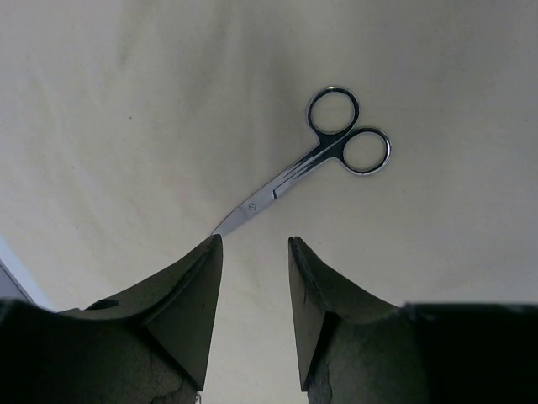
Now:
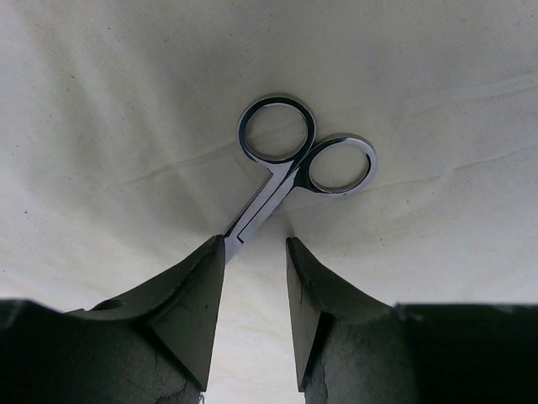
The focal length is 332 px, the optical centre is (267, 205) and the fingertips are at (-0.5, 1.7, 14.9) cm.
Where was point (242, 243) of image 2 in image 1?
[275, 198]
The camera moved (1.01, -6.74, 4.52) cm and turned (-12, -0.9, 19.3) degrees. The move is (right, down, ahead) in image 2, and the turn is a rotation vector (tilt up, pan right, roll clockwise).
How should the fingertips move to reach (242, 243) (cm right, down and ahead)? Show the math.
In image 1: (275, 198)
Lens distortion: small
With the camera's turn undone = (275, 198) rotated by (12, 0.9, -19.3) degrees = (266, 125)
Shift in y = 125 - 243 = -118 px
Pixels from centre = 125 - 205 = -80 px
Depth = (focal length × move down - pixels from centre × move ahead) / shift = (332 × (-6.74) - (-80) × 4.52) / (-118) = (-2237.68 - (-361.6)) / (-118) = -1876.08 / (-118) = 15.9 cm
Right of the camera = (x - centre x) × depth / focal length = (242 - 267) × 15.9 / 332 = -1.2 cm
Down from the camera = (y - centre y) × depth / focal length = (243 - 205) × 15.9 / 332 = 1.8 cm
From the fingertips = (right, down, depth) - fingertips = (-1.2, 1.8, 15.9) - (-0.5, 1.7, 14.9) = (-0.7, 0.1, 1.0) cm
Between the fingers? maybe
